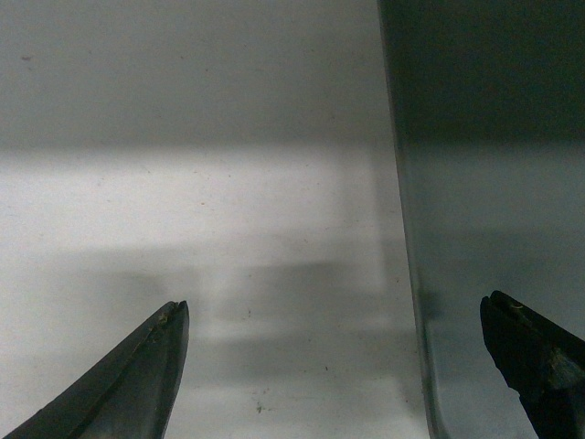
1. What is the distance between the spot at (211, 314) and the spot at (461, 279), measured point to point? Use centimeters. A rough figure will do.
8
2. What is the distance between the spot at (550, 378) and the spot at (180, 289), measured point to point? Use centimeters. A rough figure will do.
10
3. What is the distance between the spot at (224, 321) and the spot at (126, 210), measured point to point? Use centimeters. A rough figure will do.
5
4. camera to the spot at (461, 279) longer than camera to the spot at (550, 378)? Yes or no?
Yes.
